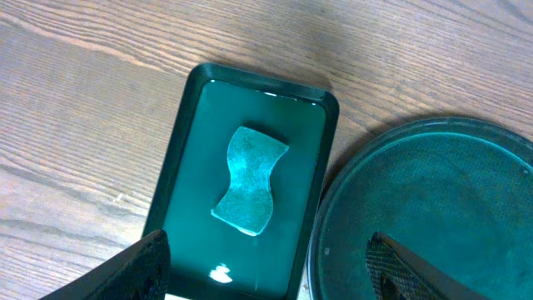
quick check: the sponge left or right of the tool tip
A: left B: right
A: left
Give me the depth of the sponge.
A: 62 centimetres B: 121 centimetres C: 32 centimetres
C: 32 centimetres
